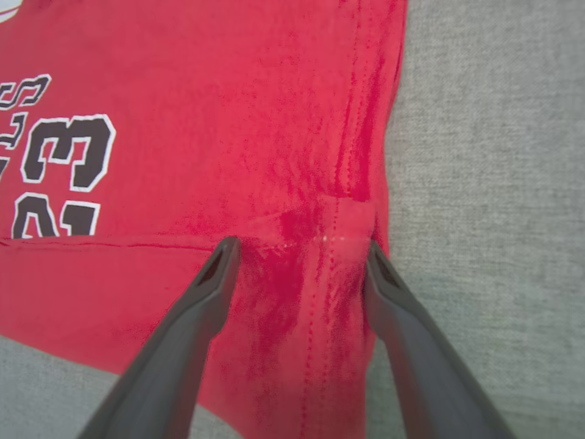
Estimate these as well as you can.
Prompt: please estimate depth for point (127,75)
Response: 0.160 metres or so.

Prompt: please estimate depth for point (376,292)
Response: 0.082 metres or so.

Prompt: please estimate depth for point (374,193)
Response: 0.101 metres or so.

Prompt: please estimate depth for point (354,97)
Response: 0.111 metres or so.

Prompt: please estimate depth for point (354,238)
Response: 0.095 metres or so.

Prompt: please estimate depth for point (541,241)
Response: 0.088 metres or so.

